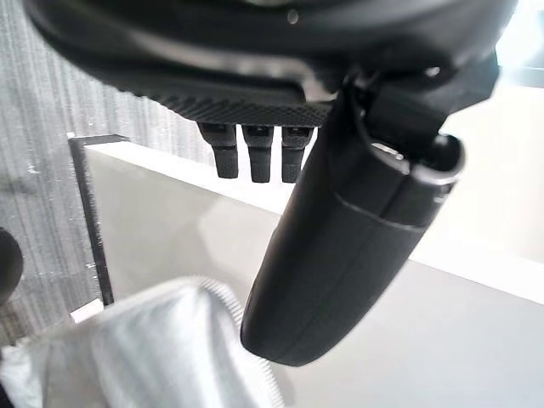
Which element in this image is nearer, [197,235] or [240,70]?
[240,70]

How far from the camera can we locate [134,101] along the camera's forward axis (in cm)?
63.7

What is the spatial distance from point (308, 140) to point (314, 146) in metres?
0.064

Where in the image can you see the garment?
(144, 348)

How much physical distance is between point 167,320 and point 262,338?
0.175m

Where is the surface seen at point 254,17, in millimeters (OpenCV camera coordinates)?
(-5, -33, 43)

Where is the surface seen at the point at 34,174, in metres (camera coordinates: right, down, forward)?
(-0.504, -0.079, 0.516)

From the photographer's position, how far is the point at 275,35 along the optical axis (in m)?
0.043

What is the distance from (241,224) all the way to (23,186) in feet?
1.644

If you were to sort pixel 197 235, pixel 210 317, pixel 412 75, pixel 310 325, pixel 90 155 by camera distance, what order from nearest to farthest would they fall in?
1. pixel 412 75
2. pixel 310 325
3. pixel 210 317
4. pixel 197 235
5. pixel 90 155

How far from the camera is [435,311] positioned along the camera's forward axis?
9.28 inches

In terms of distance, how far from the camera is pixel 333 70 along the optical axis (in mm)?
49

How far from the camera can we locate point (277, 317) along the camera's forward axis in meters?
0.085

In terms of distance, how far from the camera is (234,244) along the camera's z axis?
13.41 inches

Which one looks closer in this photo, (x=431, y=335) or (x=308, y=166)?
(x=308, y=166)

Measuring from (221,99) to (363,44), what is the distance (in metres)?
0.032

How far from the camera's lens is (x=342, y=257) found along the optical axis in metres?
0.066

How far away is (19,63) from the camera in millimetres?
456
